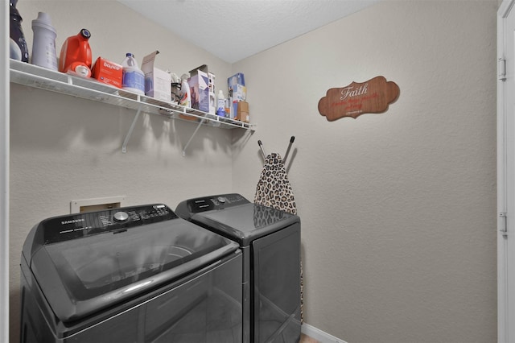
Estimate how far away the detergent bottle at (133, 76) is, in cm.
145.1
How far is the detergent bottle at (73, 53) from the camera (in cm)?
127.3
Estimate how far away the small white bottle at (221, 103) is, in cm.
214.1
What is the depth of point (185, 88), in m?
1.81
